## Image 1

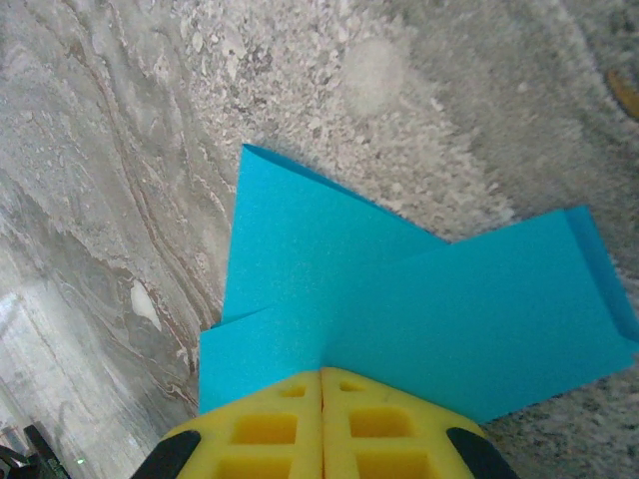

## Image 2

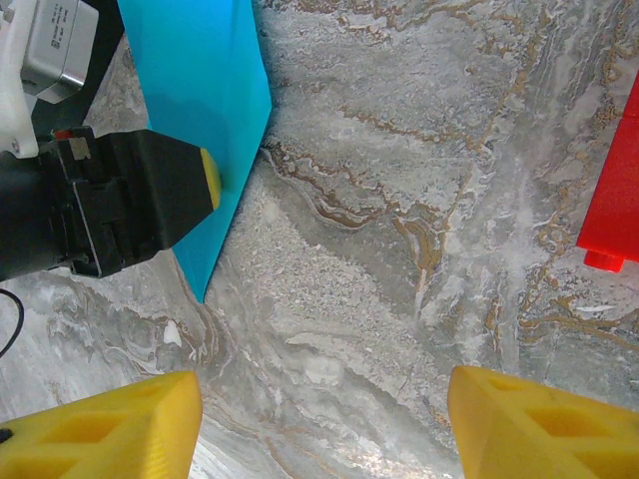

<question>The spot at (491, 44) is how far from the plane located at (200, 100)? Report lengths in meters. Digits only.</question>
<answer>0.170</answer>
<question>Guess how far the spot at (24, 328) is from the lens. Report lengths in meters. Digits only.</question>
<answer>0.447</answer>
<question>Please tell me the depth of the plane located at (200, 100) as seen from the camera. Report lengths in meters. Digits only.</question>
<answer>0.245</answer>
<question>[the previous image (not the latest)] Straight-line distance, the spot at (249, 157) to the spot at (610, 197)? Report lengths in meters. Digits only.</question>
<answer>0.065</answer>
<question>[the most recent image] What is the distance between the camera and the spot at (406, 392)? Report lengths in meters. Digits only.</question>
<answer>0.177</answer>
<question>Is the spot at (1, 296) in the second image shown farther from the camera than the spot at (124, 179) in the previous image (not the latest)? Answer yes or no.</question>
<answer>yes</answer>
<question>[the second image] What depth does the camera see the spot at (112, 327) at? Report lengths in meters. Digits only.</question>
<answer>0.331</answer>
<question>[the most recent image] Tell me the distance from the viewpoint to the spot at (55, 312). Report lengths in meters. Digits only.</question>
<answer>0.400</answer>
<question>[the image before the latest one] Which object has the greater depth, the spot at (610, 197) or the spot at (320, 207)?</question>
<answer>spot at (320, 207)</answer>
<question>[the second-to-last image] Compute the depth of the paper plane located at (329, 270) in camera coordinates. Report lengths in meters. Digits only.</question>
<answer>0.082</answer>
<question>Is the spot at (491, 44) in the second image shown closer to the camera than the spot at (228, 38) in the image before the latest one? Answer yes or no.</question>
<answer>no</answer>
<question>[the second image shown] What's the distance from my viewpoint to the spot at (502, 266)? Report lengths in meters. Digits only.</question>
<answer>0.155</answer>
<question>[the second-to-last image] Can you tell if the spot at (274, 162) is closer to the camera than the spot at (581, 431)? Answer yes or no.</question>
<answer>no</answer>
